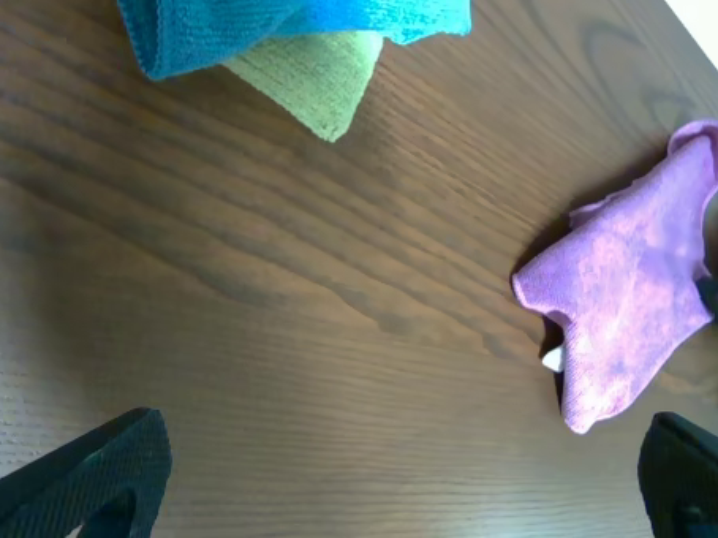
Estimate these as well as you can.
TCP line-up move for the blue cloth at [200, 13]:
6 cm to the left; 7 cm up
